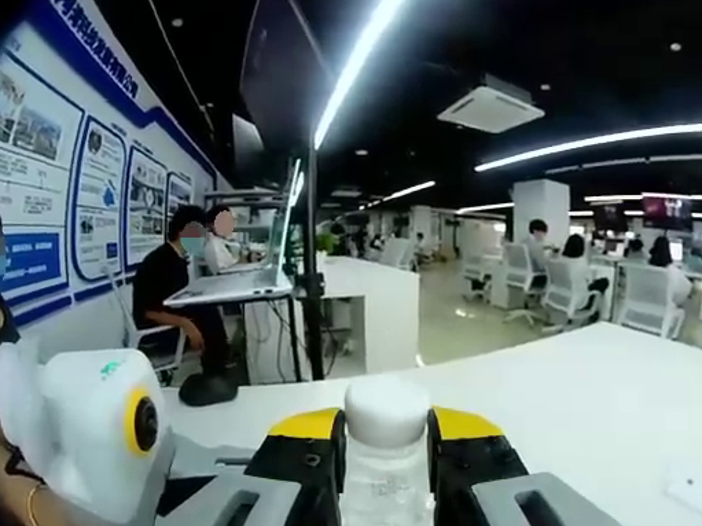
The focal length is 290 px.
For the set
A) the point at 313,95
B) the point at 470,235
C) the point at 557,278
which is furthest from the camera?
the point at 470,235

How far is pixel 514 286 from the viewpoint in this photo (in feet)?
11.652

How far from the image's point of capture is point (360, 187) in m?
5.458

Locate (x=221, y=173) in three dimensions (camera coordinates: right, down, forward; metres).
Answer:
(-2.588, -1.782, 5.214)

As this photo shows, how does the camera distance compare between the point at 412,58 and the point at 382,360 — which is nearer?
the point at 382,360

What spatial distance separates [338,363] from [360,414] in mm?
2363

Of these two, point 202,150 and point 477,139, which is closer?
point 202,150

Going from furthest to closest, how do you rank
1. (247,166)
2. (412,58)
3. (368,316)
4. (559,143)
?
(559,143)
(412,58)
(368,316)
(247,166)

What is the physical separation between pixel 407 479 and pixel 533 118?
14.552 feet

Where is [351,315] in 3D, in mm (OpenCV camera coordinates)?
(-1, 418, 2321)

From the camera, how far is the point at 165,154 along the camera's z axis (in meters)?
2.762

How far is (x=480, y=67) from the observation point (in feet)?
8.167

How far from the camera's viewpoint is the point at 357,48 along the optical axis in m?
2.020

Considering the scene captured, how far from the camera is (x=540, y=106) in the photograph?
2922 mm

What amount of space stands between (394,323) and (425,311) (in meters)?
2.012

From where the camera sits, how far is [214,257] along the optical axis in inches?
74.07

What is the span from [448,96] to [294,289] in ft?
12.226

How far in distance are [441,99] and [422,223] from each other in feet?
8.580

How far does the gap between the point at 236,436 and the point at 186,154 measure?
421.2 cm

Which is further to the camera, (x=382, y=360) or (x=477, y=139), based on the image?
(x=477, y=139)

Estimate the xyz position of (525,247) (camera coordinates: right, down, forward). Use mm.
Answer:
(2236, -225, 3289)

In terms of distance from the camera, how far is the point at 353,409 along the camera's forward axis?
100mm

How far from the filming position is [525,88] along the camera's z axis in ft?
8.683
